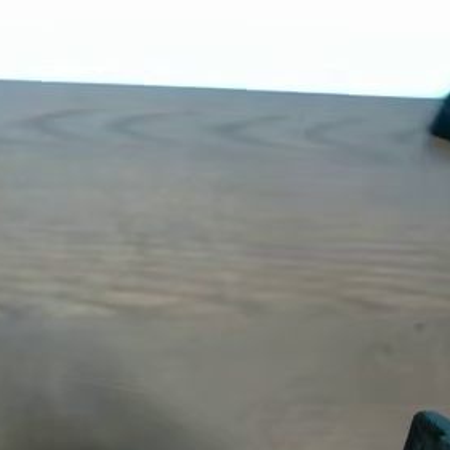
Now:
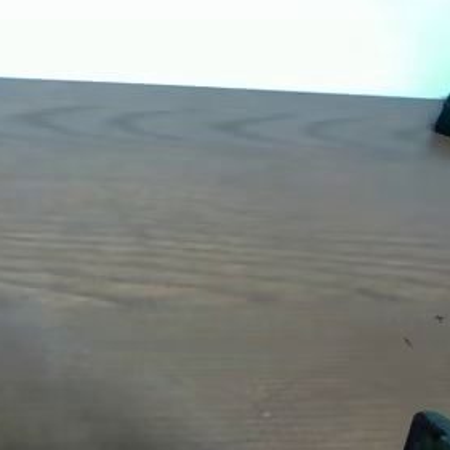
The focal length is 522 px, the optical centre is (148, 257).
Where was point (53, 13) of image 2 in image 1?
[58, 17]
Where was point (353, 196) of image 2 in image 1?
[347, 202]
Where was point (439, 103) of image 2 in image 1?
[437, 103]
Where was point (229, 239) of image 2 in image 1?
[225, 247]
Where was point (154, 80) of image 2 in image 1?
[157, 82]
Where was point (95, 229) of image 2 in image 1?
[97, 238]
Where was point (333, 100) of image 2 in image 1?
[333, 100]
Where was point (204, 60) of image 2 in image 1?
[206, 61]
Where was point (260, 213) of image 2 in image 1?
[256, 221]
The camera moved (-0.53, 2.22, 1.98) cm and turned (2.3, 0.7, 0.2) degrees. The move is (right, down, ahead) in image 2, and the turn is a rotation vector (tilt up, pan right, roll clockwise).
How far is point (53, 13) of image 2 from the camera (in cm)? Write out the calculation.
Same point in image 1: (58, 17)
Lens distortion: small
Corrected for the turn = (58, 17) rotated by (-2.3, -0.7, -0.2) degrees = (52, 42)
Parallax in y = 42 − 13 = 29 px
Pixels from centre = 42 − 257 = -215 px
Depth = (focal length × move down − pixels from centre × move ahead) / parallax = (522 × 2.22 − (-215) × 1.98) / 29 = (1158.84 − (-425.7)) / 29 = 1584.54 / 29 = 54.6 cm
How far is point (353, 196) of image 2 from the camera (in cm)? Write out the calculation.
Same point in image 1: (347, 202)
Lens distortion: small
Corrected for the turn = (347, 202) rotated by (-2.3, -0.7, -0.2) degrees = (339, 223)
Parallax in y = 223 − 196 = 27 px
Pixels from centre = 223 − 257 = -34 px
Depth = (focal length × move down − pixels from centre × move ahead) / parallax = (522 × 2.22 − (-34) × 1.98) / 27 = (1158.84 − (-67.32)) / 27 = 1226.16 / 27 = 45.4 cm
